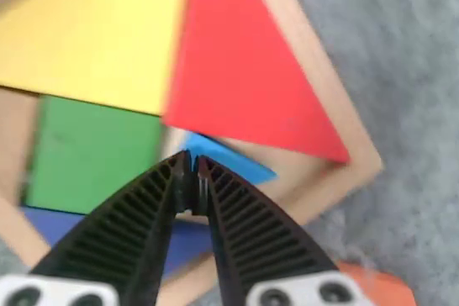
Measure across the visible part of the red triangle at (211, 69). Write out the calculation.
Real span ≈ 4.2 cm
Edges: (170, 92), (281, 32)
Apparent span = √((281 − 170)² + (92 − 32)²) = 126 px
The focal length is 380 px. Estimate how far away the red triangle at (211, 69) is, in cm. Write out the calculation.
Depth = focal length × real span ÷ apparent span = 380 × 4.2 ÷ 126 = 12.7 cm
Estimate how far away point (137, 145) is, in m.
0.123
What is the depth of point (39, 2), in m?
0.111
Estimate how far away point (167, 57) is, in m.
0.120
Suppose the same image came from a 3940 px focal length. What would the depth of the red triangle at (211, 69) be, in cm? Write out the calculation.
Depth = focal length × real span ÷ apparent span = 3940 × 4.2 ÷ 126 = 131.3 cm
